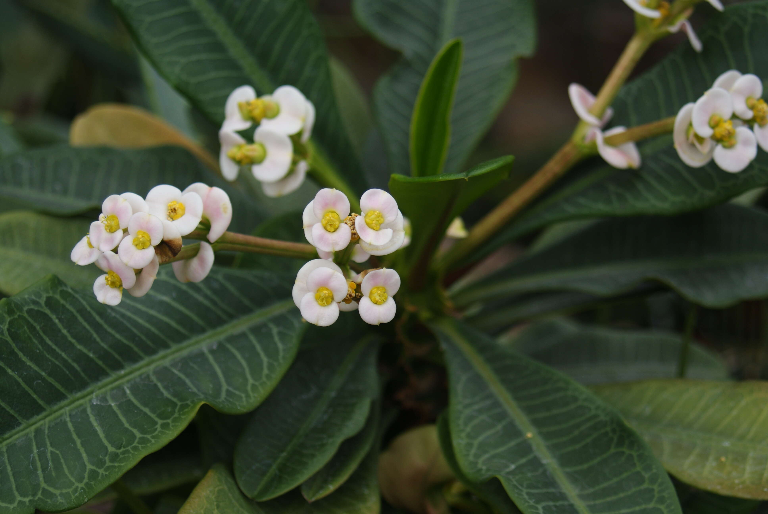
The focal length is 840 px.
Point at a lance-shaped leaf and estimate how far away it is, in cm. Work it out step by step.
Location: (309, 411)
Endpoints: (248, 495), (366, 326)
Apparent size = √((366 − 248)² + (495 − 326)²) = 206 px
Real size ≈ 4.8 cm
Distance = focal length × real size ÷ apparent size = 840 × 4.8 ÷ 206 = 19.6 cm
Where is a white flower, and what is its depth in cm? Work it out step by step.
Location: (319, 291)
Endpoints: (319, 325), (320, 259)
Apparent size = √((320 − 319)² + (325 − 259)²) = 66 px
Real size ≈ 1.2 cm
Distance = focal length × real size ÷ apparent size = 840 × 1.2 ÷ 66 = 15.3 cm
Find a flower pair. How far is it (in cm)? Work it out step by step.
Location: (267, 137)
Endpoints: (263, 95), (273, 197)
Apparent size = √((273 − 263)² + (197 − 95)²) = 102 px
Real size ≈ 2.4 cm
Distance = focal length × real size ÷ apparent size = 840 × 2.4 ÷ 102 = 19.8 cm
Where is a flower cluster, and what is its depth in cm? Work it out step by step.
Location: (151, 237)
Endpoints: (76, 263), (228, 200)
Apparent size = √((228 − 76)² + (263 − 200)²) = 165 px
Real size ≈ 3.1 cm
Distance = focal length × real size ÷ apparent size = 840 × 3.1 ÷ 165 = 15.8 cm
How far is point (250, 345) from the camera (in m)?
0.189
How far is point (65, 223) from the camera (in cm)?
21.9
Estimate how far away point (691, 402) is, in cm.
20.2
